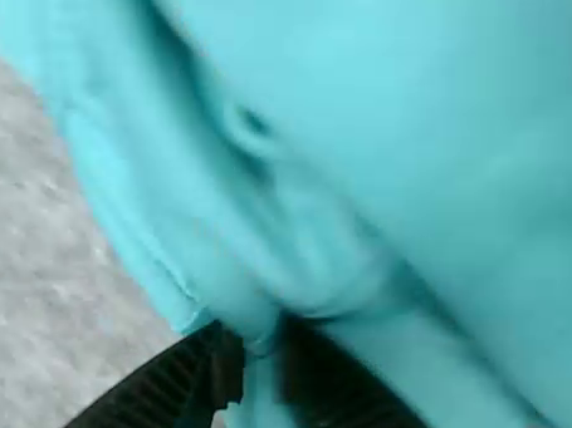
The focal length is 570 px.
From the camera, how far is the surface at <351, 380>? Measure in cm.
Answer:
10 centimetres
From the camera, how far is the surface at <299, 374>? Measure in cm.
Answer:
11 centimetres
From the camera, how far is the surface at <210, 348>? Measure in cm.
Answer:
11 centimetres
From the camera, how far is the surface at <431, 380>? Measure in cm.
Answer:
13 centimetres
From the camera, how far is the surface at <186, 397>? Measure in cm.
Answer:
10 centimetres
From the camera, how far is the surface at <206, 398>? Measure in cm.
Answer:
11 centimetres
